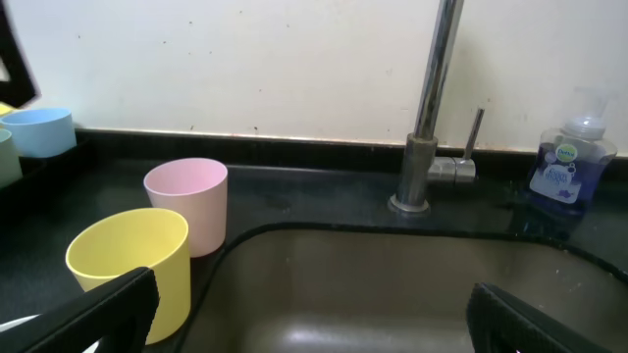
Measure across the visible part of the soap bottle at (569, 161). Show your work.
Real size ≈ 14.5 cm
Edge pixels: (545, 209), (602, 97)
Size in pixels = √((602 − 545)² + (209 − 97)²) = 126 px
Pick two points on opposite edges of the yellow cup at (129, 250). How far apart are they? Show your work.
Real size ≈ 8.8 cm
Edge pixels: (97, 222), (189, 301)
Size in pixels = √((189 − 97)² + (301 − 222)²) = 121 px
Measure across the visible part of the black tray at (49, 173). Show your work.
Real size ≈ 5.9 cm
Edge pixels: (26, 158), (55, 193)
Size in pixels = √((55 − 26)² + (193 − 158)²) = 45 px
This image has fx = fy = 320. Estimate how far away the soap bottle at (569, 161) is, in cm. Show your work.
Distance = focal length × real size / size in pixels = 320 × 14.5 / 126 = 36.8 cm
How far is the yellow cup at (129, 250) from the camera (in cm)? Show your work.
Distance = focal length × real size / size in pixels = 320 × 8.8 / 121 = 23.3 cm
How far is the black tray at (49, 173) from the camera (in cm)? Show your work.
Distance = focal length × real size / size in pixels = 320 × 5.9 / 45 = 42.0 cm
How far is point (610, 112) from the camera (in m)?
0.454
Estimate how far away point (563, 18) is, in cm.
40.4
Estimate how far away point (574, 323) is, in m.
0.341
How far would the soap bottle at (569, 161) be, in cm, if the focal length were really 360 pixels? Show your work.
Distance = focal length × real size / size in pixels = 360 × 14.5 / 126 = 41.4 cm
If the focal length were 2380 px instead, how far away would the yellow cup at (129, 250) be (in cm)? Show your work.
Distance = focal length × real size / size in pixels = 2380 × 8.8 / 121 = 173.1 cm
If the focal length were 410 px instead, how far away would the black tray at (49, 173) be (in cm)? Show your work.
Distance = focal length × real size / size in pixels = 410 × 5.9 / 45 = 53.8 cm
